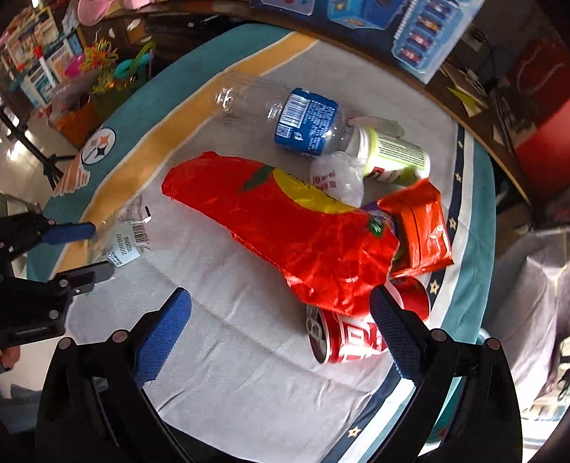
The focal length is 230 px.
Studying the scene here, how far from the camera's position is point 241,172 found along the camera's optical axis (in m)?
0.158

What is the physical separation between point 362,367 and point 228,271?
15.6 centimetres

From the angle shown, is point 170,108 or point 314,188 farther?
point 170,108

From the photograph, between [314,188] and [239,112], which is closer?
[314,188]

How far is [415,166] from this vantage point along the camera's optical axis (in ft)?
0.638

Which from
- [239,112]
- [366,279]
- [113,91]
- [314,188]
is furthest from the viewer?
[113,91]

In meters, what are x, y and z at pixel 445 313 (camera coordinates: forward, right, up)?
(0.202, 0.187, -0.097)

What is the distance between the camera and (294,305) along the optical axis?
18.9cm

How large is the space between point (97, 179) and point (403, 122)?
419 mm

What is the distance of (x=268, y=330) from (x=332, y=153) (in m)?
0.165

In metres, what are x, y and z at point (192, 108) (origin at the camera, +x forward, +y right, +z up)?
(0.234, -0.115, 0.153)

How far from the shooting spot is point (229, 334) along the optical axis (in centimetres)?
17.5

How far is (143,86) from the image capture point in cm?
23.8

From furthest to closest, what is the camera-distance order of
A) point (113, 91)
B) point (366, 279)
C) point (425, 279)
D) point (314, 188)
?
1. point (113, 91)
2. point (425, 279)
3. point (314, 188)
4. point (366, 279)

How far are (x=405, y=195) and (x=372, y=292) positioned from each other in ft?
0.395

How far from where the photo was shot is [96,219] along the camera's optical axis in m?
0.182

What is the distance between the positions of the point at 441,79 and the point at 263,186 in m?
0.498

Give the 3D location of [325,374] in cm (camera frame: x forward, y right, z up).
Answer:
(17.4, 3.7, -13.0)

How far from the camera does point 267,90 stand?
17.7 centimetres

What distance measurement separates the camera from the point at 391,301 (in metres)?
0.091

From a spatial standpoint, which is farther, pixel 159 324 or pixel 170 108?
pixel 170 108

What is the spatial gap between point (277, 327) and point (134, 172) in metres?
0.217

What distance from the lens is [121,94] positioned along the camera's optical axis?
478mm
